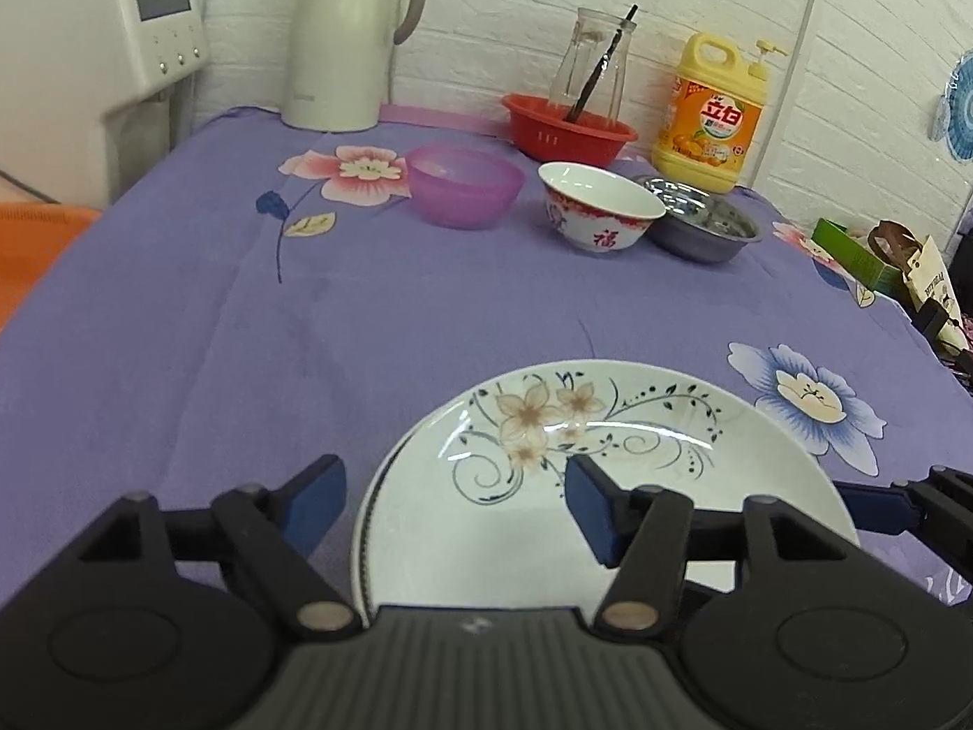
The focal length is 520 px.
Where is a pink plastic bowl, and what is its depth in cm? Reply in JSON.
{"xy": [458, 187], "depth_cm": 37.7}
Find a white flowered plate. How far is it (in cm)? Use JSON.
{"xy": [462, 521], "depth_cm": 17.1}
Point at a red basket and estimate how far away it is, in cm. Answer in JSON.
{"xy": [539, 133], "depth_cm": 59.4}
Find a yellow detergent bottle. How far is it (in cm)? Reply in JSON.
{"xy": [717, 102], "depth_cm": 64.3}
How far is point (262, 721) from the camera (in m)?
0.039
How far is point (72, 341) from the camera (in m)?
0.218
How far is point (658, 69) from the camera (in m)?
0.713
